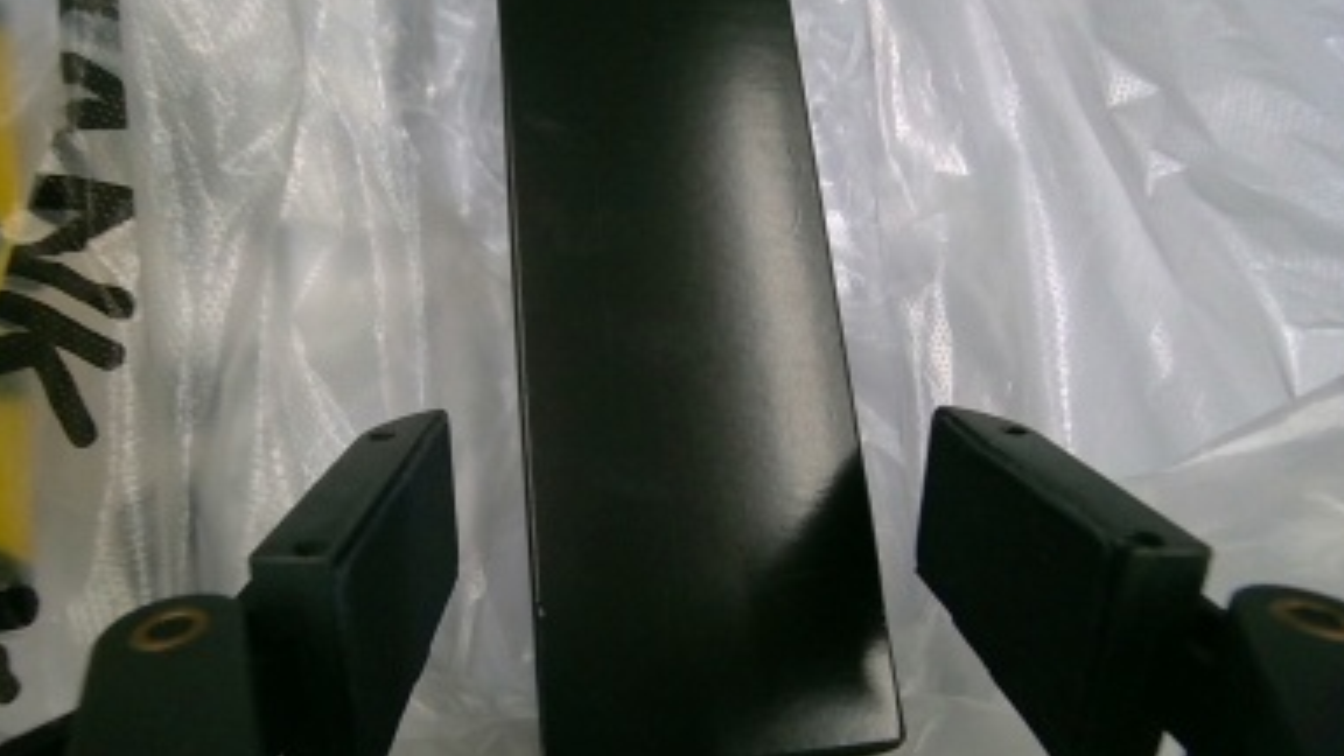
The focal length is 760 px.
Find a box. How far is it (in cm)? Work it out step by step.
Pixel: (684, 250)
Endpoints: (523, 390), (847, 370)
Apparent span = √((847 − 523)² + (390 − 370)²) = 325 px
True span ≈ 4.2 cm
Depth = focal length × true span ÷ apparent span = 760 × 4.2 ÷ 325 = 9.8 cm
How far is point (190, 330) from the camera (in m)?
0.14
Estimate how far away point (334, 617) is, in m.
0.07
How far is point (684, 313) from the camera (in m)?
0.10
